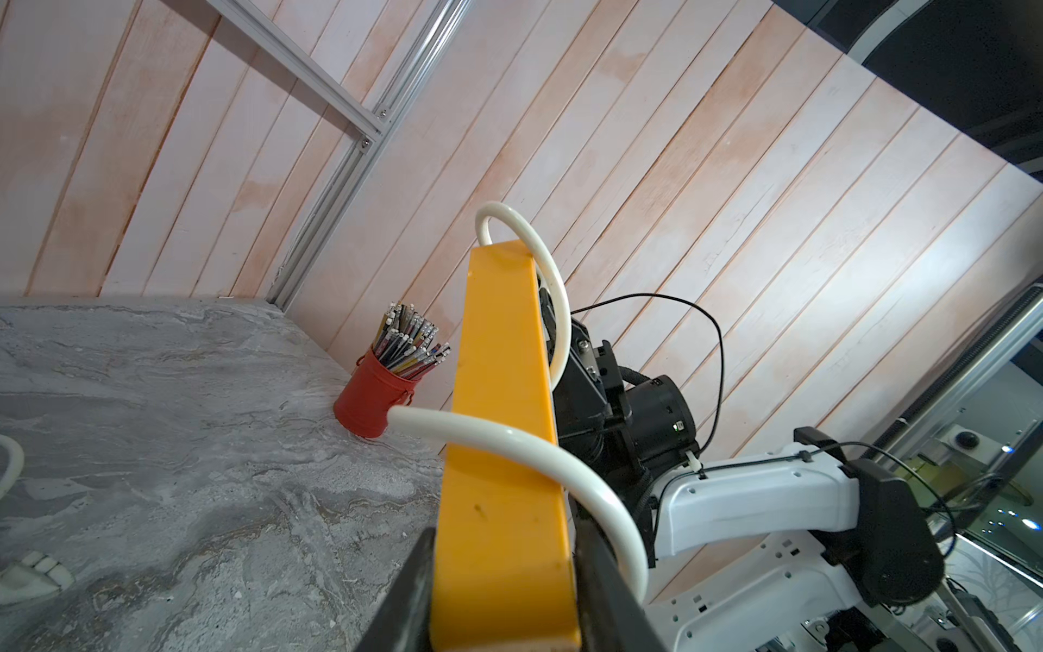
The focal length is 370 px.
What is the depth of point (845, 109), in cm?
59.0
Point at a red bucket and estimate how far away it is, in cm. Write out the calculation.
Position in the image: (375, 390)
Edge pixels: (353, 432), (390, 371)
Apparent size = sqrt((390 - 353)^2 + (432 - 371)^2) = 71 px
Real size: about 11.1 cm
Depth = focal length * real size / apparent size = 370 * 11.1 / 71 = 57.8 cm
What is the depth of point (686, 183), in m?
0.64
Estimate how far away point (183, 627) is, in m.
0.27
